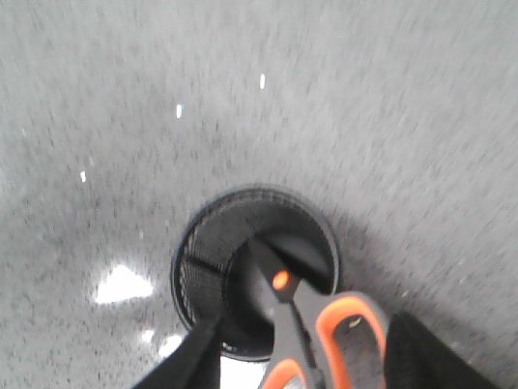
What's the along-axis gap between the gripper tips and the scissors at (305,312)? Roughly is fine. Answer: About 10 centimetres along the axis.
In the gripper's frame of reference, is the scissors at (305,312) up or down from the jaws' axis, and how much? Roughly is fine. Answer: You'd move 5 centimetres down.
